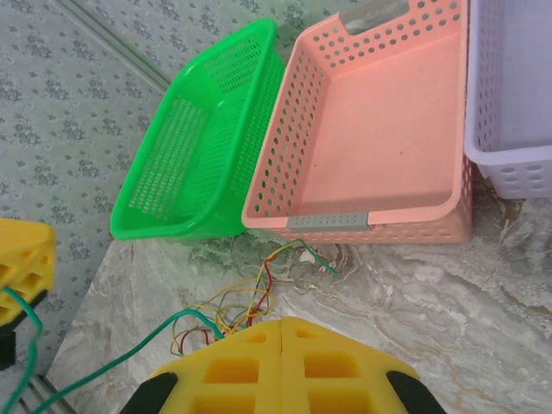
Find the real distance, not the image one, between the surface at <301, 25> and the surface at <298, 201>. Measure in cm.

Approximately 38.6cm.

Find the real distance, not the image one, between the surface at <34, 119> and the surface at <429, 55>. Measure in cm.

Approximately 73.6cm.

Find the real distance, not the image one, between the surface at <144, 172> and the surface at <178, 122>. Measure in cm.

Approximately 12.5cm.

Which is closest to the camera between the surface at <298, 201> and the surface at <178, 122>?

The surface at <298, 201> is closest.

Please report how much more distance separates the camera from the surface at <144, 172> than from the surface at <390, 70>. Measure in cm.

14.0cm farther.

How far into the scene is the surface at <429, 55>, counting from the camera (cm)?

Maybe 40.4cm.

